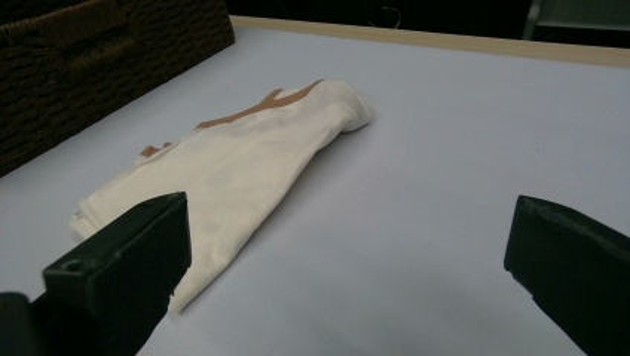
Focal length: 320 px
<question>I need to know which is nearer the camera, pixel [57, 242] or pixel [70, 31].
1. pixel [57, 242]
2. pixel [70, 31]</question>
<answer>1</answer>
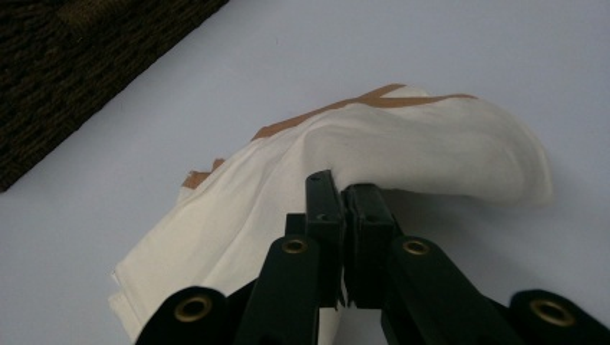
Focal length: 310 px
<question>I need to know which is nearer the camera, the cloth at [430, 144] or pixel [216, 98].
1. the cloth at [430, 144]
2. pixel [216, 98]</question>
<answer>1</answer>
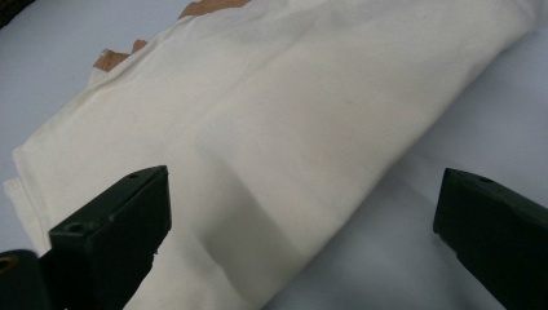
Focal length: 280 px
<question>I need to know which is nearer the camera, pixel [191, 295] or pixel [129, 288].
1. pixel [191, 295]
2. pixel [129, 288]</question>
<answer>2</answer>
